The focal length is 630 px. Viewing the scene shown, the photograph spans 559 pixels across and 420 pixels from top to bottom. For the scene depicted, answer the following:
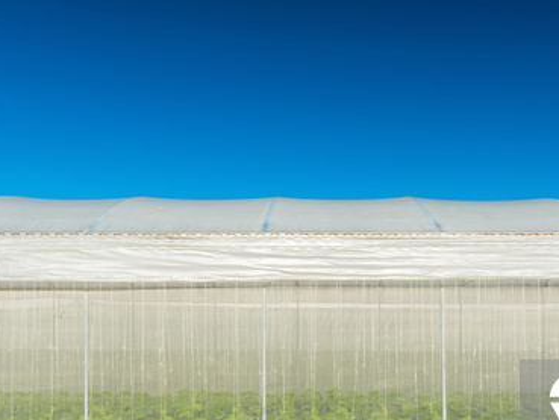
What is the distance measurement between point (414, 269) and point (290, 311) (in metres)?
1.17

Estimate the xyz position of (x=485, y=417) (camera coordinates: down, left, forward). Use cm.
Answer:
(180, -179, 556)

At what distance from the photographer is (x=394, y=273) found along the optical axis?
524 cm

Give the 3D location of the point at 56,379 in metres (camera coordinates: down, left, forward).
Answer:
(1.48, 1.94, 5.57)

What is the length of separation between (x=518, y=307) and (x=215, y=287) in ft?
8.86

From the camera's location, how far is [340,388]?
5586 mm

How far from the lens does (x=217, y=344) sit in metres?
5.61

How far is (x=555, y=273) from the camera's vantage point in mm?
5191

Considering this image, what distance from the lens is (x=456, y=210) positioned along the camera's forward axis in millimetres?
6341

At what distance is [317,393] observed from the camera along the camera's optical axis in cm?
560

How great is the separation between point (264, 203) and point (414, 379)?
231cm

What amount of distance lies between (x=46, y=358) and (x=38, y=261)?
929mm

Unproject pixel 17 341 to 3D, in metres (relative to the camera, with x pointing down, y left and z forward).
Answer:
(1.15, 2.29, 5.58)

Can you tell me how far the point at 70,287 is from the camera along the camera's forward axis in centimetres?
565

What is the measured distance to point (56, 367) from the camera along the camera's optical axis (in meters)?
5.58

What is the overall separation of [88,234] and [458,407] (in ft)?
11.5

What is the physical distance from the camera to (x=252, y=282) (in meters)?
5.61

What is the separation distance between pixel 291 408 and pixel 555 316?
8.13ft
